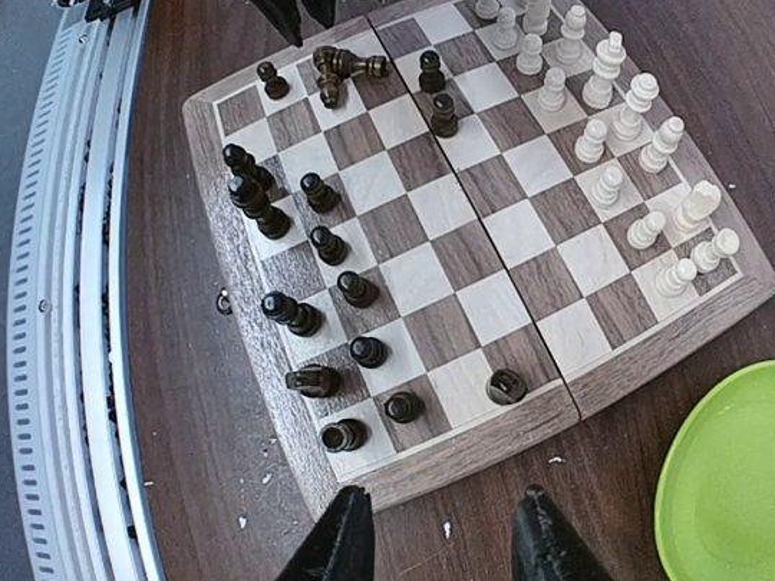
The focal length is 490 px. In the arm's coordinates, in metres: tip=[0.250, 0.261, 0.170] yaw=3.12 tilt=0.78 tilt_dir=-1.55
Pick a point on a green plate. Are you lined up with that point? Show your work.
Green plate: at (759, 494)
Where the gripper would land, going straight down: (453, 461)
Gap right in the image: about 0.177 m
Gap up in the image: about -0.041 m
Image right, in the arm's axes = (cos(yaw), sin(yaw)) = (cos(3.12), sin(3.12)) = (-1.000, 0.022)
Image up, in the arm's axes = (-sin(yaw), cos(yaw)) = (-0.022, -1.000)
Move = gap right * image right + gap up * image up = 0.177 * (-1.000, 0.022) + (-0.041) * (-0.022, -1.000) = (-0.176, 0.045) m
Target = tip + move = (0.250, 0.261) + (-0.176, 0.045) = (0.074, 0.306) m
Length of the move = sqrt((-0.176)^2 + 0.045^2) = 0.182 m
Lined up (within 0.02 m)? 0.182 >= 0.02, so no
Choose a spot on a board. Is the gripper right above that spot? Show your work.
Board: at (501, 270)
Where the gripper would land, going straight down: (453, 461)
Gap right in the image: about 0.026 m
Gap up in the image: about 0.095 m
Image right, in the arm's axes = (cos(yaw), sin(yaw)) = (cos(3.12), sin(3.12)) = (-1.000, 0.022)
Image up, in the arm's axes = (-sin(yaw), cos(yaw)) = (-0.022, -1.000)
Move = gap right * image right + gap up * image up = 0.026 * (-1.000, 0.022) + 0.095 * (-0.022, -1.000) = (-0.028, -0.094) m
Target = tip + move = (0.250, 0.261) + (-0.028, -0.094) = (0.222, 0.167) m
Length of the move = sqrt((-0.028)^2 + (-0.094)^2) = 0.098 m
Lined up (within 0.02 m)? 0.098 >= 0.02, so no
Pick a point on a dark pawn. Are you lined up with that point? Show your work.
Dark pawn: at (332, 248)
Where the gripper would land, going straight down: (453, 461)
Gap right in the image: about -0.058 m
Gap up in the image: about 0.105 m
Image right, in the arm's axes = (cos(yaw), sin(yaw)) = (cos(3.12), sin(3.12)) = (-1.000, 0.022)
Image up, in the arm's axes = (-sin(yaw), cos(yaw)) = (-0.022, -1.000)
Move = gap right * image right + gap up * image up = -0.058 * (-1.000, 0.022) + 0.105 * (-0.022, -1.000) = (0.056, -0.106) m
Target = tip + move = (0.250, 0.261) + (0.056, -0.106) = (0.306, 0.155) m
Length of the move = sqrt(0.056^2 + (-0.106)^2) = 0.120 m
Lined up (within 0.02 m)? 0.120 >= 0.02, so no
